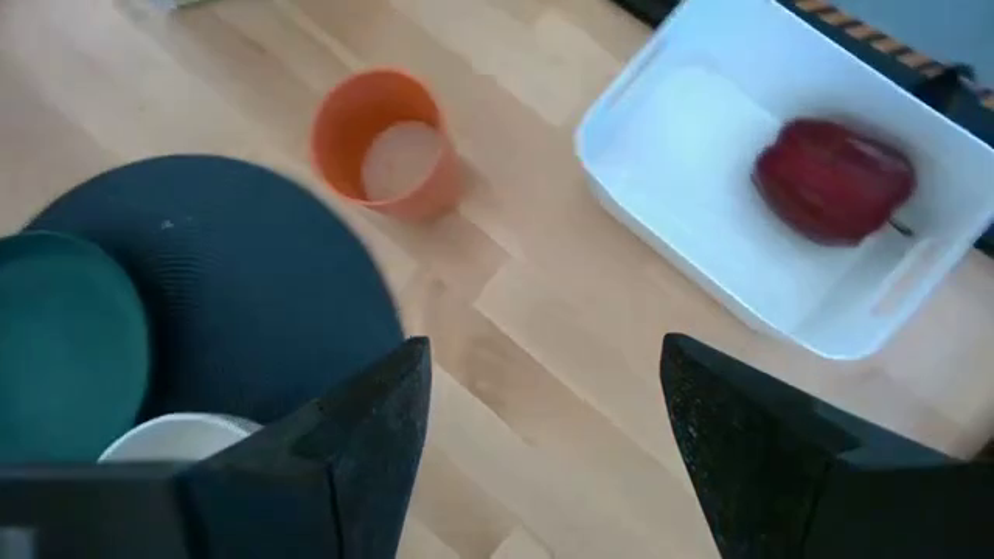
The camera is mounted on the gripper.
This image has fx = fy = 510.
Horizontal side of the white tray near (808, 295) where the fingertips appear: left
Answer: to be horizontally centred in the photo, the dark red fruit near (833, 177) moves left.
